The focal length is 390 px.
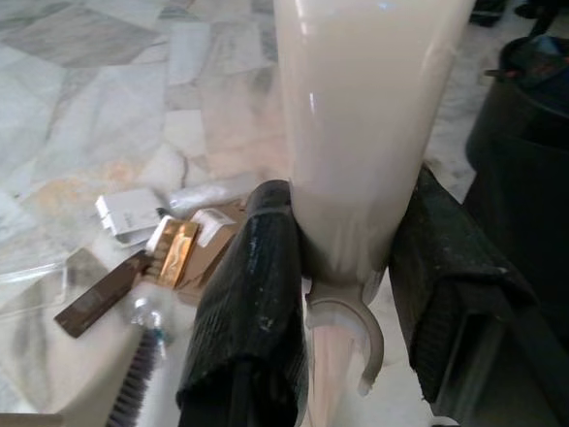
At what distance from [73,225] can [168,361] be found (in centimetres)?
39.2

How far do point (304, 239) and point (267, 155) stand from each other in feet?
3.109

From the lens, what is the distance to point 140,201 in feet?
2.832

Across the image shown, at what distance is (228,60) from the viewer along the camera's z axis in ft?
4.048

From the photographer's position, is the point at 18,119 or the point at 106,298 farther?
the point at 18,119

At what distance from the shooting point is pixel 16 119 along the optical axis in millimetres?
1071

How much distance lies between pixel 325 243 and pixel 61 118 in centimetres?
120.5

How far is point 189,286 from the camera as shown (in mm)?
762

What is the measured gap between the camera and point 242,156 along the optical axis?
100.4cm

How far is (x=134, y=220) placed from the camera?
32.75 inches

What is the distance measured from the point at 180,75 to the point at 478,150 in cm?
87.0

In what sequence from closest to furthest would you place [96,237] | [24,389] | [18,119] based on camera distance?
[24,389], [96,237], [18,119]

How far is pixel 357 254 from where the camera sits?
0.072 meters

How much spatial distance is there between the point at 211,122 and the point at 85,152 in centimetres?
32.7

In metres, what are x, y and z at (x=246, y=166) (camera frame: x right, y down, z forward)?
(-0.094, -0.118, 0.989)

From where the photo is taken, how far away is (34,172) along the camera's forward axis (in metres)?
0.971

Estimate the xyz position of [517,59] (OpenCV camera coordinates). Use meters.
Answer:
(0.532, -0.351, 0.875)

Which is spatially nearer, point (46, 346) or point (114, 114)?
point (46, 346)

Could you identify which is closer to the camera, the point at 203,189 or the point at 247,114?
the point at 203,189

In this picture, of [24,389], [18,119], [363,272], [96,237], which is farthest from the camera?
[18,119]

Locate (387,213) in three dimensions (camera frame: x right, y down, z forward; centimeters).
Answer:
(1.8, 0.0, 6.7)

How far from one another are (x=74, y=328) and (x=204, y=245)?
275 mm

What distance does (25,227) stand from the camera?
2.903 feet
